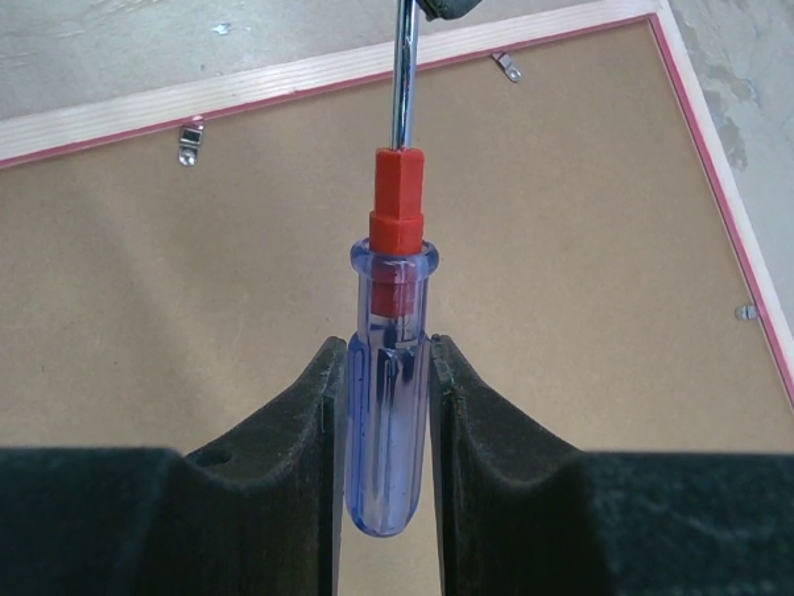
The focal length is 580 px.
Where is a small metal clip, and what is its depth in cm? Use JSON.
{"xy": [193, 131], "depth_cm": 24.1}
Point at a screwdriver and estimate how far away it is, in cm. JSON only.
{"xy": [395, 260], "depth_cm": 12.7}
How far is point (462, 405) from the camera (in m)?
0.096
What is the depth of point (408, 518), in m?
0.151
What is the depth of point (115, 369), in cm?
21.9
